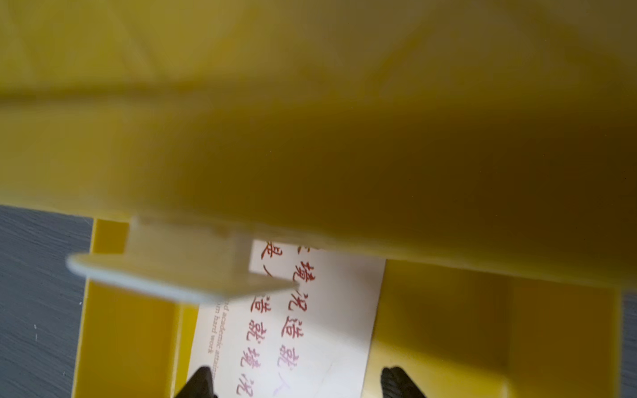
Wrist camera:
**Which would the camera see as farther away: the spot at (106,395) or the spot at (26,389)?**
spot at (26,389)

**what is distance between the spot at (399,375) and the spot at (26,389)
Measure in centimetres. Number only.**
41.8

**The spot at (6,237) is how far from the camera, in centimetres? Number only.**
34.6

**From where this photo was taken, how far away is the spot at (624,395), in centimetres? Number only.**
17.5

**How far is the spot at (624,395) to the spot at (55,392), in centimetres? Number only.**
46.1

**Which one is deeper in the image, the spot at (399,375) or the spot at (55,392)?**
spot at (55,392)

